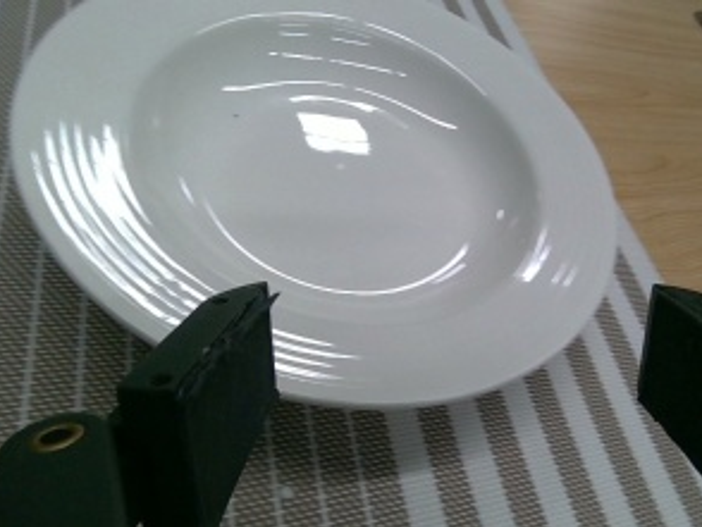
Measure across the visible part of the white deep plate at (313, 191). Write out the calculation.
Real size ≈ 19.6 cm
Edges: (27, 203), (612, 203)
Size in the image = 612 − 27 = 585 px
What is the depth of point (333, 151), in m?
0.221
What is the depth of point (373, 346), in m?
0.149
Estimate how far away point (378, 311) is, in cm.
18.1
